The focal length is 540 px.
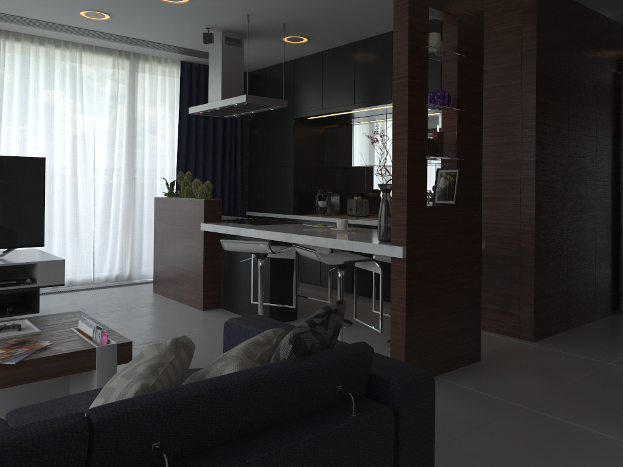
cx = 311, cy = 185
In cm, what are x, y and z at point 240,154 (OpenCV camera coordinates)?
(-90, -39, 684)

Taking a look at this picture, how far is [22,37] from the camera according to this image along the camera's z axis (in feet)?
17.4

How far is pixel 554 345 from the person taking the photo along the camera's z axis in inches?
147

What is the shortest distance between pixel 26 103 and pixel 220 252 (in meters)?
2.51

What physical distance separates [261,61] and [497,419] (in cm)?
479

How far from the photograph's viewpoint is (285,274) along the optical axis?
4269 mm

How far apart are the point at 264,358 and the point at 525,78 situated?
10.2 feet

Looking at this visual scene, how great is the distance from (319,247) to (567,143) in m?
2.05

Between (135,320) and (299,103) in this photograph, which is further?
(299,103)

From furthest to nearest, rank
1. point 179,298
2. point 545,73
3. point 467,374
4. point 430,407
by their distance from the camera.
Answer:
point 179,298
point 545,73
point 467,374
point 430,407

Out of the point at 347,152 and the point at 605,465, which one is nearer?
the point at 605,465

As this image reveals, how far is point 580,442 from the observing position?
2.28 metres

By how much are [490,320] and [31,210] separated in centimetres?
361

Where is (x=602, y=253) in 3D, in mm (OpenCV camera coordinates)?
(2446, 574, 4516)

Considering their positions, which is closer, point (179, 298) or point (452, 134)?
point (452, 134)

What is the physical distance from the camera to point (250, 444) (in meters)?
1.31

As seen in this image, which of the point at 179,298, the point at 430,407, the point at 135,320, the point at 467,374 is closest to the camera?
the point at 430,407

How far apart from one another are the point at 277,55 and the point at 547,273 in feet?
11.9

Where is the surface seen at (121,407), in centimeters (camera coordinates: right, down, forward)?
(-40, 47, 113)

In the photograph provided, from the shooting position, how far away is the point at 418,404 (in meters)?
1.62

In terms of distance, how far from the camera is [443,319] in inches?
123

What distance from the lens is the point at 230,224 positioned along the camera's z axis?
446 cm

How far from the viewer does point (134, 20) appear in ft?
15.7
